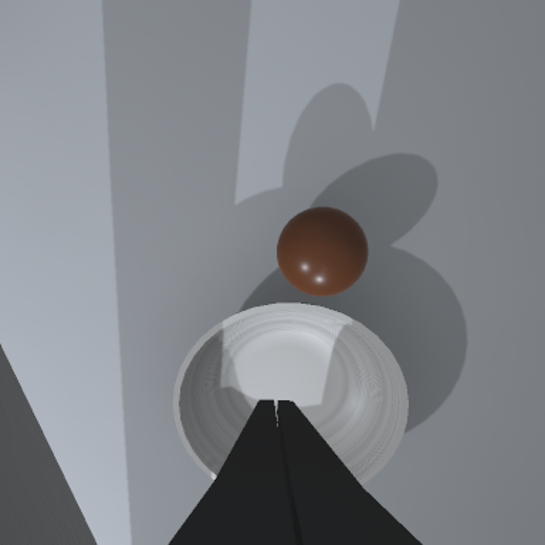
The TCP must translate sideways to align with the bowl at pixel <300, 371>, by 2.0 centimeters right.
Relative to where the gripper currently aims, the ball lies 2.2 centimeters right and 2.9 centimeters up.
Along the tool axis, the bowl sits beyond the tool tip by 9.7 centimeters.
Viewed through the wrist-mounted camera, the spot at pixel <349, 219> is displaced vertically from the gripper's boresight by 4.0 centimeters up.
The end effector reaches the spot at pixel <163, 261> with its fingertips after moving 5.1 centimeters left, 1.3 centimeters up and 10.4 centimeters forward.
